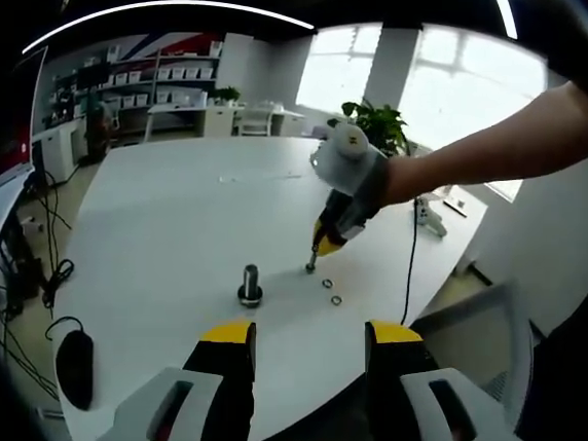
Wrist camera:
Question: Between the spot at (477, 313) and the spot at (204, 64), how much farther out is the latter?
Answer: Approx. 356.7 cm.

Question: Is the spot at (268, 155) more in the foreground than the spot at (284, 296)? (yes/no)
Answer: No.

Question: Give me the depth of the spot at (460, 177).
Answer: Approx. 21.2 cm.

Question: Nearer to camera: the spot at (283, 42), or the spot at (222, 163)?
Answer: The spot at (222, 163).

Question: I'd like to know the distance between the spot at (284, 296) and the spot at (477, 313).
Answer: Approx. 35.1 cm.

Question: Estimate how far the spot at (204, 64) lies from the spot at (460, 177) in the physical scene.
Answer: Approx. 564.2 cm.

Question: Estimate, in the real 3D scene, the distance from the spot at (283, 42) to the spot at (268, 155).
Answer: Approx. 517.8 cm.

